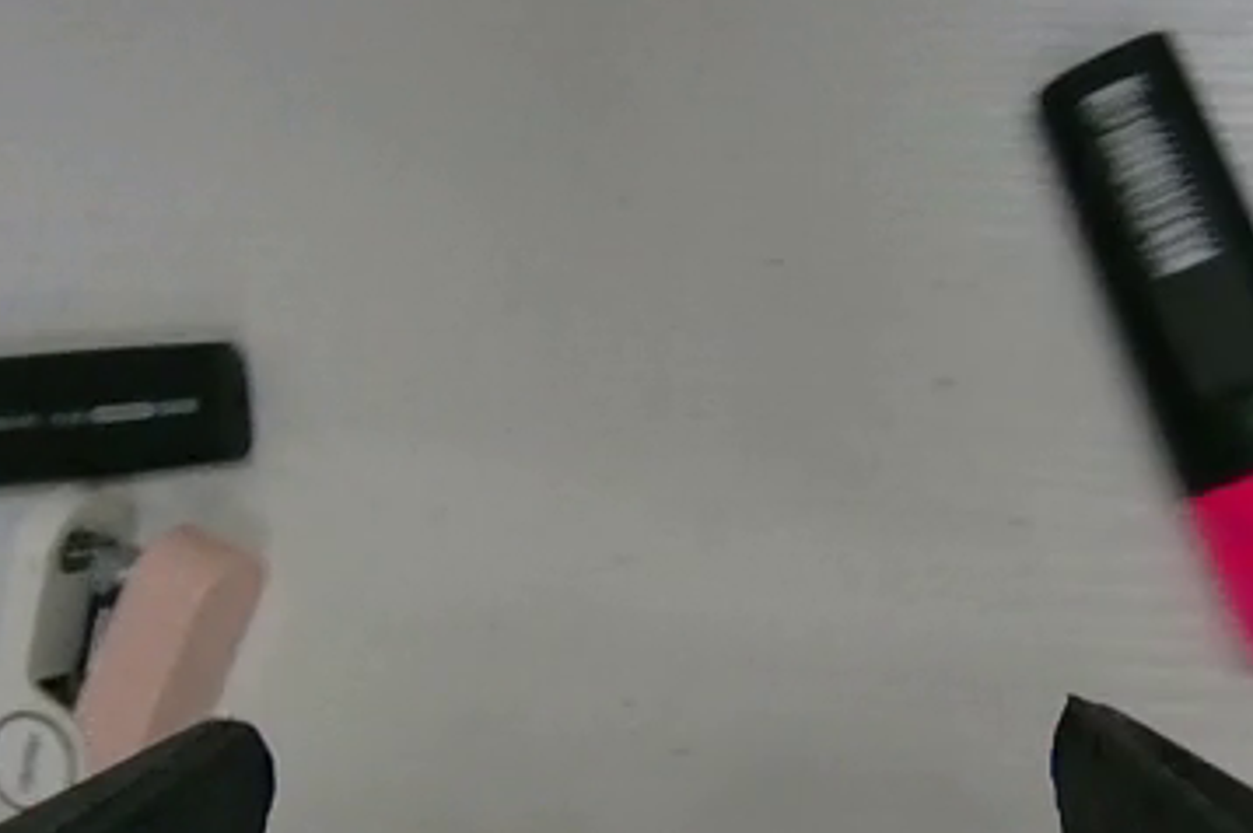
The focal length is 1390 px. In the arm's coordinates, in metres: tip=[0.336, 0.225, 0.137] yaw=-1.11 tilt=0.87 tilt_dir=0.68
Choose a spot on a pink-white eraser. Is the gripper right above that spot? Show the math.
Pink-white eraser: pixel (145, 638)
Spot straight below the gripper: (833, 644)
Gap right in the image ≈ -0.130 m
Gap up in the image ≈ 0.002 m
Image right, in the arm's axes = (cos(yaw), sin(yaw)) = (cos(-1.11), sin(-1.11)) = (0.445, -0.896)
Image up, in the arm's axes = (-sin(yaw), cos(yaw)) = (0.896, 0.445)
Move = gap right × image right + gap up × image up = -0.130 × (0.445, -0.896) + 0.002 × (0.896, 0.445) = (-0.056, 0.117) m
New position = tip + move = (0.336, 0.225) + (-0.056, 0.117) = (0.280, 0.342) m
Distance to move = √((-0.056)² + 0.117²) = 0.130 m
Lined up (within 0.02 m)? 0.130 ≥ 0.02, so no
